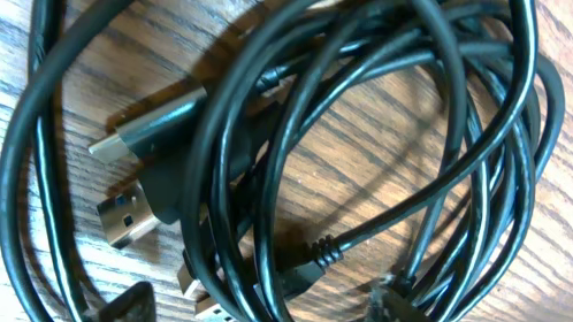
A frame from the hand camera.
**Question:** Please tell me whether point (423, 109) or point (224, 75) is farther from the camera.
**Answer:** It's point (423, 109).

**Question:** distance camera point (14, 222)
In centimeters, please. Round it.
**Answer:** Somewhere near 8 cm.

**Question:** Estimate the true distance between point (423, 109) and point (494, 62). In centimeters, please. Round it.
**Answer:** Straight line: 2 cm.

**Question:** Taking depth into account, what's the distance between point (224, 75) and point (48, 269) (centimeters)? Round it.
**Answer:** Around 7 cm, point to point.

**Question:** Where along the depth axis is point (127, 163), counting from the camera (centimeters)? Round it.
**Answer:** Looks like 9 cm.

